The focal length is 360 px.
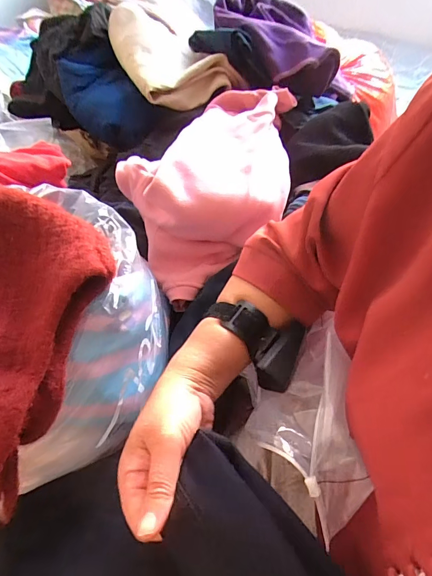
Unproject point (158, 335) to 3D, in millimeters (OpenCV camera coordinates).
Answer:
(-67, 55, 422)

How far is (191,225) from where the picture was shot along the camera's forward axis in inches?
18.85

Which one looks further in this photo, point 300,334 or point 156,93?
point 156,93

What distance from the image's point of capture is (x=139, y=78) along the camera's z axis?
598 mm

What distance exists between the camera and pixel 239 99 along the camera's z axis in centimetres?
62.1

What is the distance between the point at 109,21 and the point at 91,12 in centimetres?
3.8

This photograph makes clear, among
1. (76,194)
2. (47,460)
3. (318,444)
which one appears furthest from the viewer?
(76,194)

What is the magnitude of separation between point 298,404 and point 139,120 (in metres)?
0.527

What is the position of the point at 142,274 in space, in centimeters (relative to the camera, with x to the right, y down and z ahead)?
(-9.1, -1.6, 43.9)

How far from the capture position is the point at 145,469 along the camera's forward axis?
0.268 meters

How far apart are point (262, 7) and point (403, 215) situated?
2.043 ft

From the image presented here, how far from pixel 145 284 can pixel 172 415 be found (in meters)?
0.191

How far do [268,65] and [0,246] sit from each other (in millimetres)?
529

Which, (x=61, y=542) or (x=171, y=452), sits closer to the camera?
(x=171, y=452)

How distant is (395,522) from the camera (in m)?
0.217

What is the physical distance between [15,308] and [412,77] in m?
1.450

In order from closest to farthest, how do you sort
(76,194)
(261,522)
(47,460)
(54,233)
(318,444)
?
(261,522), (318,444), (54,233), (47,460), (76,194)

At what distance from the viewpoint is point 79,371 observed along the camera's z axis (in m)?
0.387

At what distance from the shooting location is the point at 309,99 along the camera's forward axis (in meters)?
0.662

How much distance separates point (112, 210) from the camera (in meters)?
0.425

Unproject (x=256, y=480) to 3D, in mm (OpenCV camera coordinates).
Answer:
(29, 140, 260)

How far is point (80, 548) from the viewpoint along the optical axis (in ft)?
1.243

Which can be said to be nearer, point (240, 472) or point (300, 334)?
point (240, 472)
